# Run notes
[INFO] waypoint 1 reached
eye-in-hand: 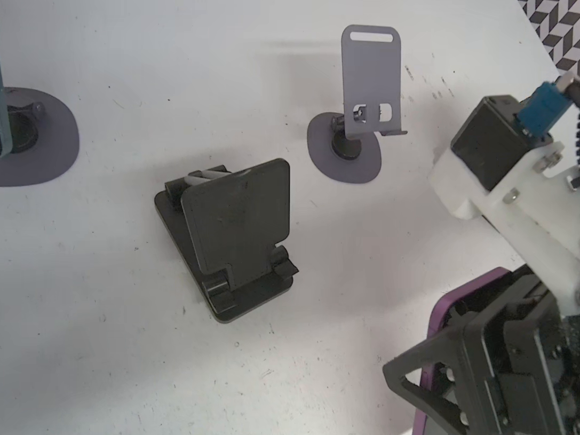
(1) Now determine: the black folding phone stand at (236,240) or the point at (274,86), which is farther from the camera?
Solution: point at (274,86)
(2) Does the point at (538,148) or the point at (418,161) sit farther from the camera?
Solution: point at (418,161)
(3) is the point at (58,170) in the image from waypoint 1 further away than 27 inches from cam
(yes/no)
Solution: No
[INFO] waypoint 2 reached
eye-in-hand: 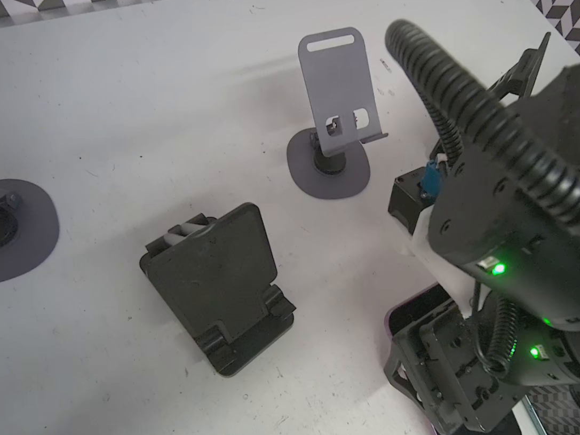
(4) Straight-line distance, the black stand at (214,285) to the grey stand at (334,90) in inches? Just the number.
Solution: 7.1
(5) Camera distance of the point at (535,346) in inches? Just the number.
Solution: 5.8
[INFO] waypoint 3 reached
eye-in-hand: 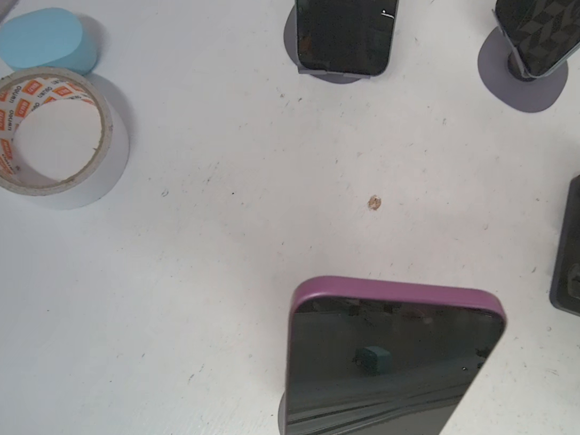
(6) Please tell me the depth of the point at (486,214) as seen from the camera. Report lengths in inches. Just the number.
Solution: 11.3
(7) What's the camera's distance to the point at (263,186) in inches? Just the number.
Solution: 12.0
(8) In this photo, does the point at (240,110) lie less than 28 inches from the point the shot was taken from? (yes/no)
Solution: Yes
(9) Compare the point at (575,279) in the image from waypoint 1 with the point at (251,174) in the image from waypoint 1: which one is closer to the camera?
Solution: point at (575,279) in the image from waypoint 1
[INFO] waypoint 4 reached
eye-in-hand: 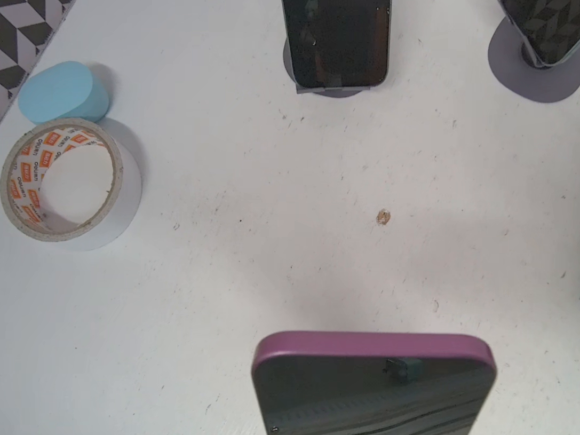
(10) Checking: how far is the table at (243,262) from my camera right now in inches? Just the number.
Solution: 11.4
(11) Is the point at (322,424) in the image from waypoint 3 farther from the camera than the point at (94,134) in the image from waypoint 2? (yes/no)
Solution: No
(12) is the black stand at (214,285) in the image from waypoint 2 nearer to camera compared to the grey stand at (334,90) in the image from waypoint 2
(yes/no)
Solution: Yes
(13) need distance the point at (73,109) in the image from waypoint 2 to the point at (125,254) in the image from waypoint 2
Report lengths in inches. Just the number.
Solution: 5.8
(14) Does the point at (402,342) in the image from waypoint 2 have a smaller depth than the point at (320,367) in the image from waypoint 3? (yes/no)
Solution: No
